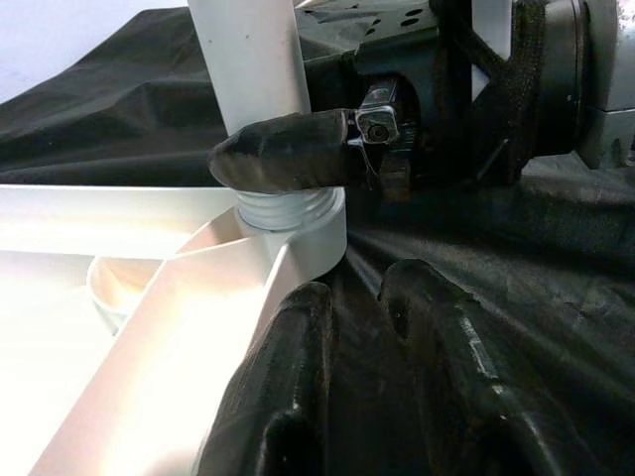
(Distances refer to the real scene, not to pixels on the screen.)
distance from the spot at pixel (522, 259) to the spot at pixel (442, 291): 0.13 m.
shallower of the spot at pixel (495, 364) and the spot at pixel (163, 50): The spot at pixel (495, 364).
depth reading for the spot at pixel (522, 259): 0.19 m.
distance from camera to the spot at pixel (523, 248): 0.19 m.
the spot at pixel (54, 345) vs the spot at pixel (442, 291) farther: The spot at pixel (54, 345).
the spot at pixel (177, 396) distance to camera: 0.15 m.
